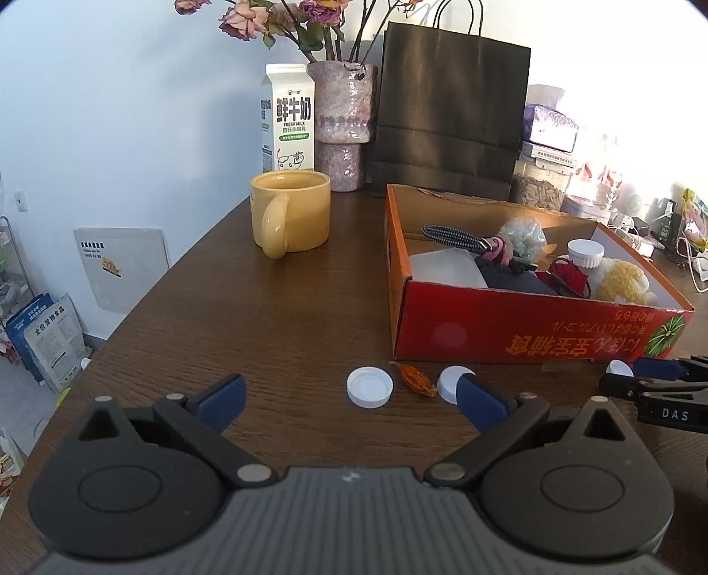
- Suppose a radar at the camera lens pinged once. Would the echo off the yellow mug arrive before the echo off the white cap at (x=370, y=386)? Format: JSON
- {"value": "no"}
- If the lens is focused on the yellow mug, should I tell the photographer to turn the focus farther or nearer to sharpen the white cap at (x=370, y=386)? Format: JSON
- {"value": "nearer"}
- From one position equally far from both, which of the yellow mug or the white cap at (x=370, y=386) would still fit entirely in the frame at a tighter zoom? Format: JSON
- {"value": "the white cap"}
